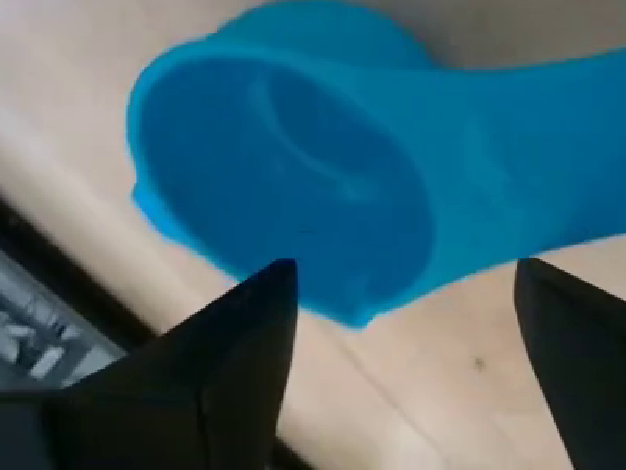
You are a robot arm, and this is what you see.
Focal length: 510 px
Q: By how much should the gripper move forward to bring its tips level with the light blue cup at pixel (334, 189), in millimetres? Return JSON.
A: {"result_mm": 31}
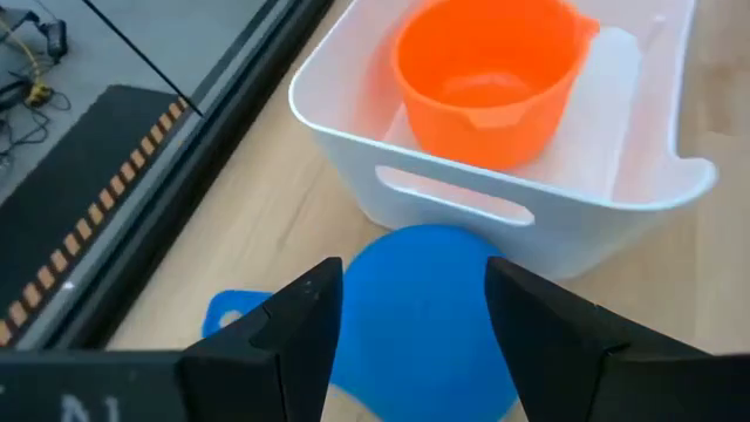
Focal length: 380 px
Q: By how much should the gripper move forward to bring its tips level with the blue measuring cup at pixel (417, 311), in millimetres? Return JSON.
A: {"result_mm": 14}
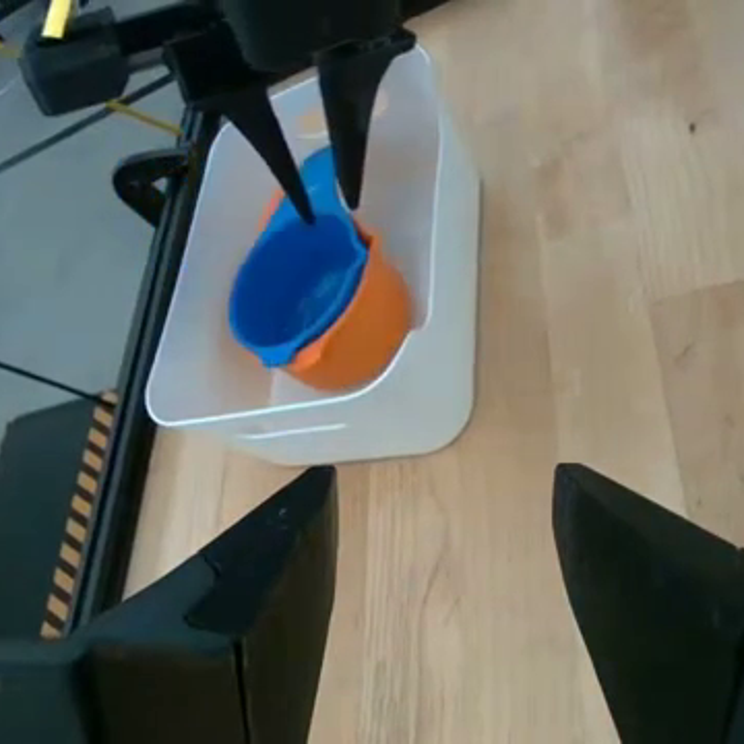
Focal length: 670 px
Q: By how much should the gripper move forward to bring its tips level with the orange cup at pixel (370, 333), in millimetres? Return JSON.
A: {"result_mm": 210}
